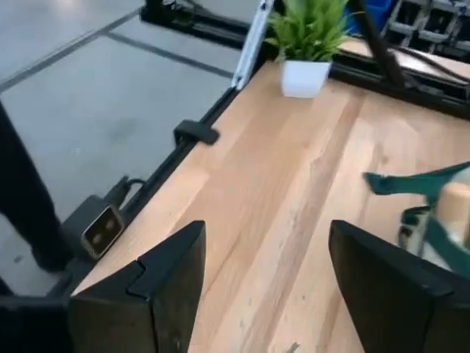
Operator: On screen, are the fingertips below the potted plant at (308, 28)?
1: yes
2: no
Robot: 1
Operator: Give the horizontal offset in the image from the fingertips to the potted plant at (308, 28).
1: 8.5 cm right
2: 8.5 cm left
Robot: 1
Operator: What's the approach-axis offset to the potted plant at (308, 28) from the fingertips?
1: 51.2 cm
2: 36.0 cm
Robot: 2
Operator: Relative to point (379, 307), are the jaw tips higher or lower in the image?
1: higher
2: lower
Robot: 1
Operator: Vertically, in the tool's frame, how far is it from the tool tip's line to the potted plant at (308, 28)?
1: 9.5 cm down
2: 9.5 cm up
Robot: 2
